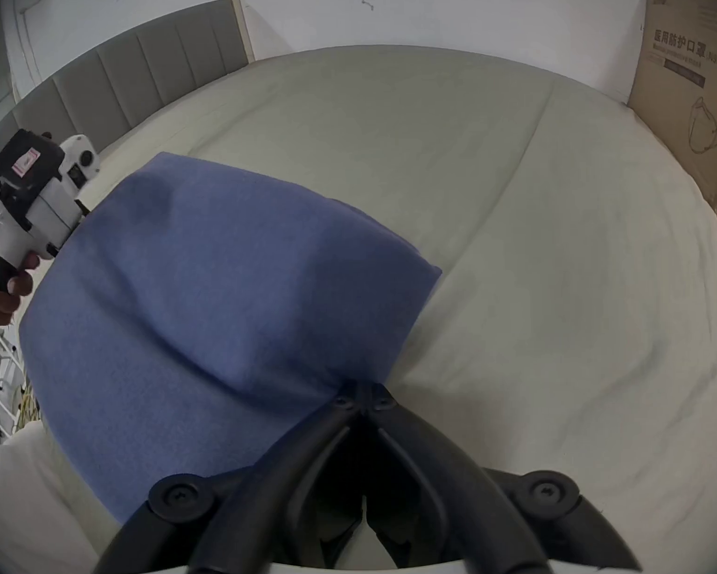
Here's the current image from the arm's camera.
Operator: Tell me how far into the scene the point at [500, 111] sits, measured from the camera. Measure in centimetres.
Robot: 23.9cm
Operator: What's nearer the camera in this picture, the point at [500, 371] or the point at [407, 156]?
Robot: the point at [500, 371]
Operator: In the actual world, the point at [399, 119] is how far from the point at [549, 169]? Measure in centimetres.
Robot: 15.0cm
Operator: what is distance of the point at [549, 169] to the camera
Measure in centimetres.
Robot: 16.9cm
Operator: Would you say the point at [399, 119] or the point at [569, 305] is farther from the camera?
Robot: the point at [399, 119]
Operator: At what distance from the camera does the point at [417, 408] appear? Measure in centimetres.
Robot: 9.6cm
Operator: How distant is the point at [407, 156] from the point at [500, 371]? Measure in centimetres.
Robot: 16.4cm
